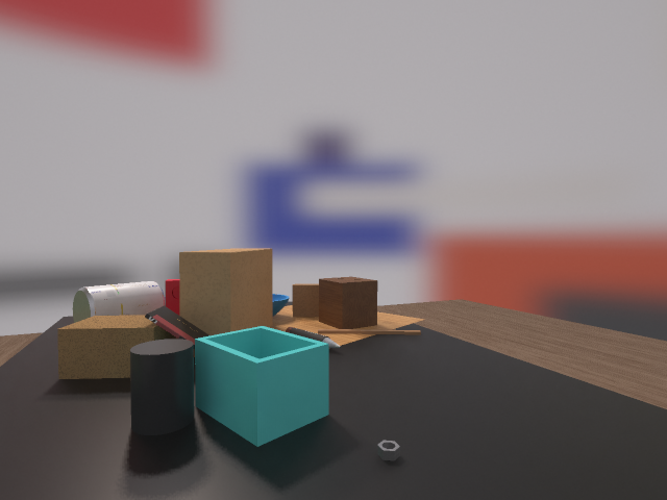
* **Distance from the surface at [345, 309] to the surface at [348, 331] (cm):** 3.8 cm
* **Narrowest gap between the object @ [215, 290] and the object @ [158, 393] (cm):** 14.2 cm
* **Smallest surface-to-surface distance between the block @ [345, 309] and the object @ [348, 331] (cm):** 1.2 cm
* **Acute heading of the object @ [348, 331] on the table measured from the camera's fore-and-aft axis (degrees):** 87°
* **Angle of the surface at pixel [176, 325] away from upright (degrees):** 56°
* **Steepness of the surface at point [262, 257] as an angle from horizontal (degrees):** 90°
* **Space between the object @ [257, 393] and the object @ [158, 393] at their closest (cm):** 0.7 cm
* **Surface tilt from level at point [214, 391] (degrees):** 90°
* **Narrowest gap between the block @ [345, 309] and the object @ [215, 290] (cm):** 8.0 cm
